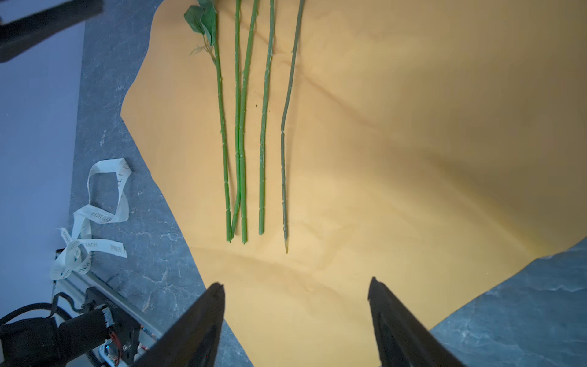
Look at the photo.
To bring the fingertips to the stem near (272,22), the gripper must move 2.6cm left, 13.3cm up and 24.4cm forward.
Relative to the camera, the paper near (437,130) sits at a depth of 17.5cm.
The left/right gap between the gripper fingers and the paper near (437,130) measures 12.1cm right.
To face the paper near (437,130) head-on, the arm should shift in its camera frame up.
